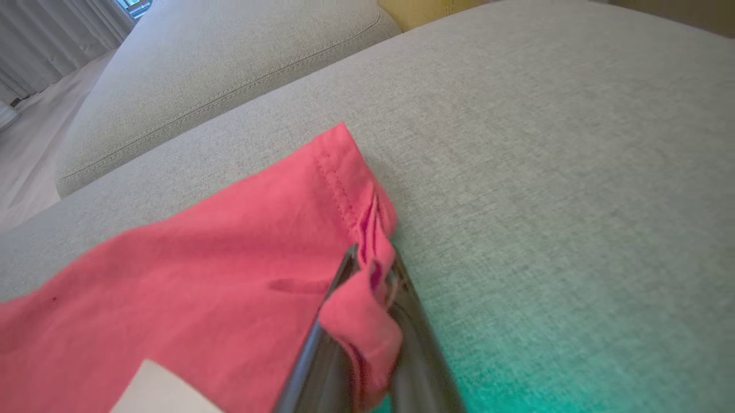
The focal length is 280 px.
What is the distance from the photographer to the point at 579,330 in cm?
8.1

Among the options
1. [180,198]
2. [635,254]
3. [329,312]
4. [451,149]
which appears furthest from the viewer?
[180,198]

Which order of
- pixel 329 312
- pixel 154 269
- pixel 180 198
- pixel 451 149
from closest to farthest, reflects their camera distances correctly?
pixel 329 312
pixel 154 269
pixel 451 149
pixel 180 198

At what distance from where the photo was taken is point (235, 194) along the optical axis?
122mm

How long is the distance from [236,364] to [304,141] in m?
0.123

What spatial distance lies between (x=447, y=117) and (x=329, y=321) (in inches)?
4.98

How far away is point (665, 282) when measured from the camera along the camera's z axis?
0.083 m

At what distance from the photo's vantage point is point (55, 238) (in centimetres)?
17.8

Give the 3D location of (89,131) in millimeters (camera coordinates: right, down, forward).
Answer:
(-376, -133, 367)

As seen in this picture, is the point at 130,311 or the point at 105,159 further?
the point at 105,159

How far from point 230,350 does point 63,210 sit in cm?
23.2

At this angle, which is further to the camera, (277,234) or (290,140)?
(290,140)

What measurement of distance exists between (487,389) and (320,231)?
0.239 ft

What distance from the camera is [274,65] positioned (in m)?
0.358

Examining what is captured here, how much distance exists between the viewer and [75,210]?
19.8 cm

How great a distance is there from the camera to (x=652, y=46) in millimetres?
156

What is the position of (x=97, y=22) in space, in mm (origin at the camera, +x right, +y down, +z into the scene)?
(-2400, -1839, 2343)

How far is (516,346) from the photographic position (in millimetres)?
82

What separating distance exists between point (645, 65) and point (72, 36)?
389.9 centimetres

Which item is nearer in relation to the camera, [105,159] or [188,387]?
[188,387]

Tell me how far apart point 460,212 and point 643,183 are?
69mm

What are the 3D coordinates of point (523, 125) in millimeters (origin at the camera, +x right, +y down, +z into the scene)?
(74, -50, 133)

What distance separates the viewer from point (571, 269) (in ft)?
0.297
